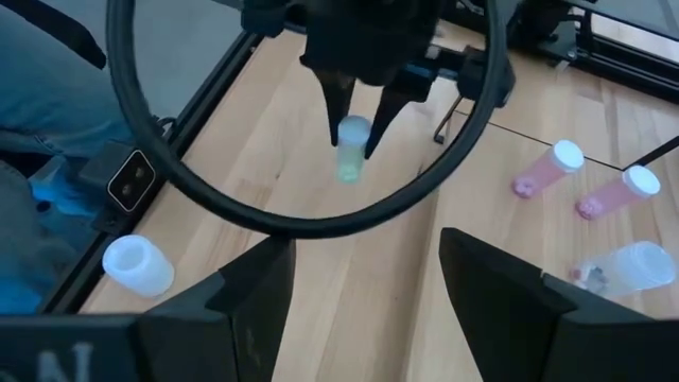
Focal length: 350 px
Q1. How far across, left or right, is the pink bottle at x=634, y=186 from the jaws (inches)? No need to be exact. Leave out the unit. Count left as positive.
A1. -9

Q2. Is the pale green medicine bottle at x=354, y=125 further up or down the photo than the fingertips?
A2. up

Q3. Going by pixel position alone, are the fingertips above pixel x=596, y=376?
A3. yes

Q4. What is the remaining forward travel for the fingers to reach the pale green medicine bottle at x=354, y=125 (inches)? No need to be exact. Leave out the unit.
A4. 7

